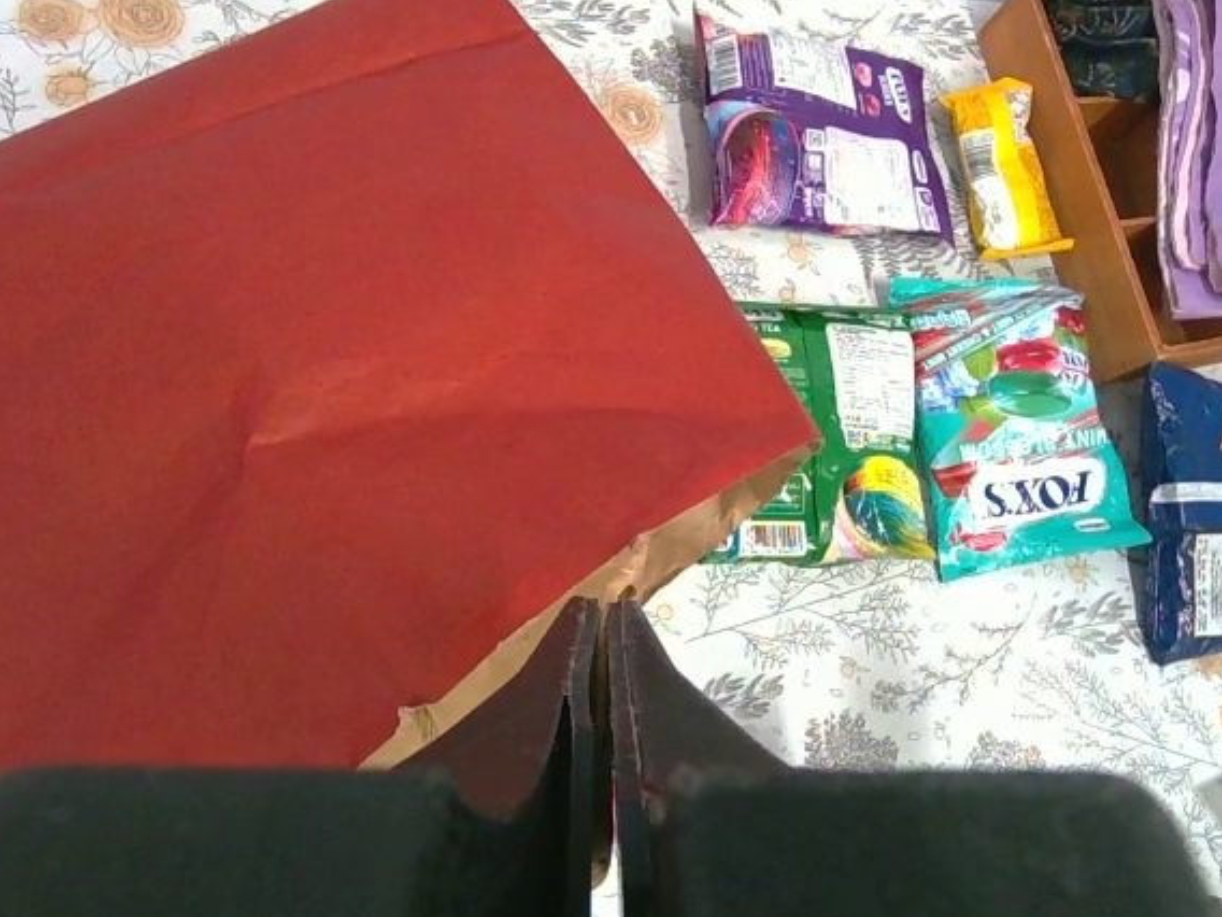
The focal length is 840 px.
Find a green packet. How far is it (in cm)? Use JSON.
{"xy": [853, 504], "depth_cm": 44.6}
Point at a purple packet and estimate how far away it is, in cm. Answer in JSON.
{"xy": [818, 121], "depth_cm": 49.1}
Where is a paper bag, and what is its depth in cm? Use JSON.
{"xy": [336, 364], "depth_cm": 25.8}
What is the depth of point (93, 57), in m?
0.413
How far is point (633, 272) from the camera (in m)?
0.286
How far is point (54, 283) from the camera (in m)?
0.258
